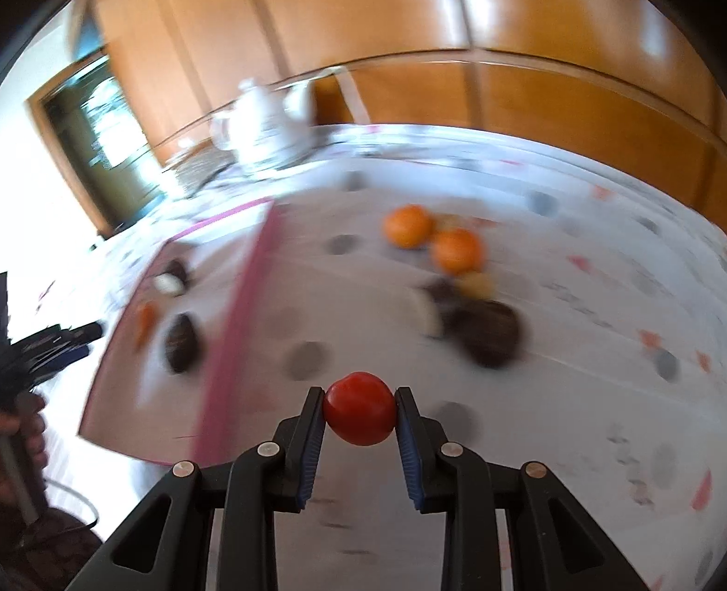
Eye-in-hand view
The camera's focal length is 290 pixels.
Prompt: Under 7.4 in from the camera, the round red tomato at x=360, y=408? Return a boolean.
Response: true

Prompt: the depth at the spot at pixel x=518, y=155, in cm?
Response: Around 31.0 cm.

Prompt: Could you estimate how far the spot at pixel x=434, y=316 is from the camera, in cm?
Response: Estimated at 16.5 cm.

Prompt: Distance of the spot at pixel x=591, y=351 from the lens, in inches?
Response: About 5.8 in from the camera.

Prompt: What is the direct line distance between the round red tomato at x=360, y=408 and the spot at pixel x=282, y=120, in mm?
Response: Approximately 479 mm.

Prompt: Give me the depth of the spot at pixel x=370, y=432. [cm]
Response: It's roughly 9.3 cm from the lens.

